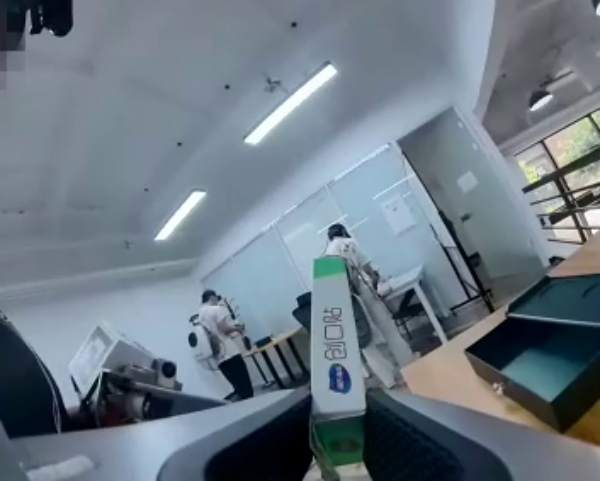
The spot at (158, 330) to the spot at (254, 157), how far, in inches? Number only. 127.0
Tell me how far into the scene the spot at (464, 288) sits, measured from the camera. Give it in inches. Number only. 103.2
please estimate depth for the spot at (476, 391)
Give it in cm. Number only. 32.3
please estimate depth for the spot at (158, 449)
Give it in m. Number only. 0.053
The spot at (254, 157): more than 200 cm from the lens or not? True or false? true
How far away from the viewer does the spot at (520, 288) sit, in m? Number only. 2.130
